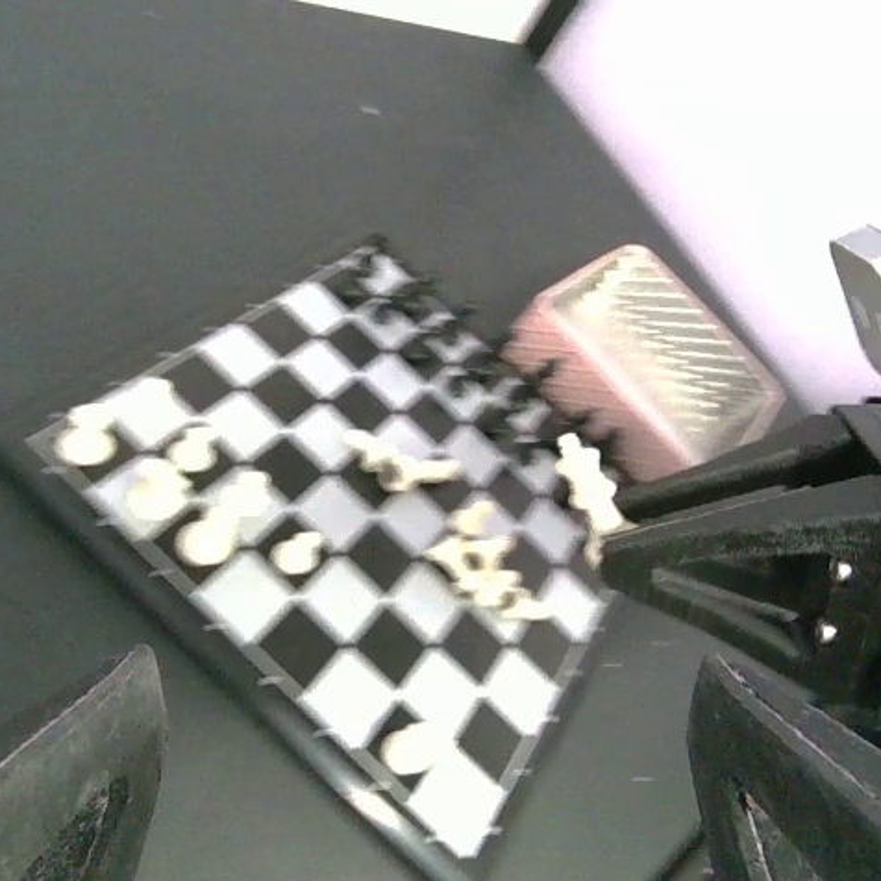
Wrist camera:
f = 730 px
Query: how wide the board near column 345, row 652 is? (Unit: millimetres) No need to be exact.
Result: Around 276 millimetres across.
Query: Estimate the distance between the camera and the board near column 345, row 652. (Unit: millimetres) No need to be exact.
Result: Around 322 millimetres.
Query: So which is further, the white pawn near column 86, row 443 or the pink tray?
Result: The pink tray, it's more distant.
